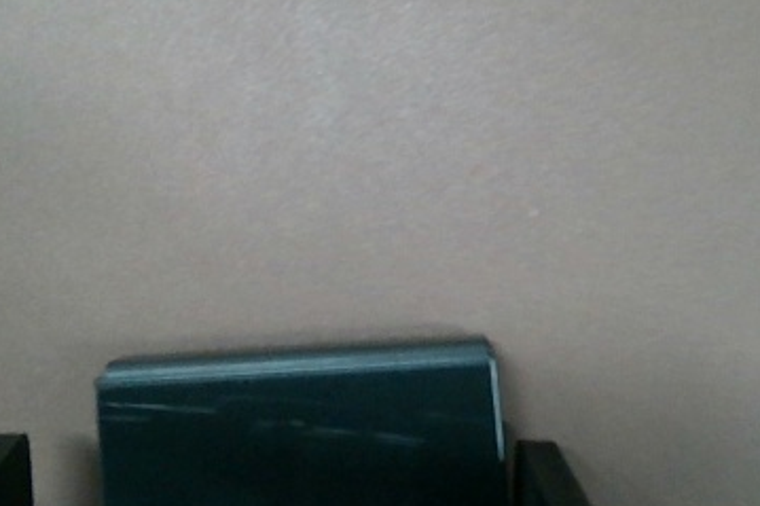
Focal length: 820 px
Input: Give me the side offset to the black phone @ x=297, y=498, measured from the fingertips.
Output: 0.4 cm right.
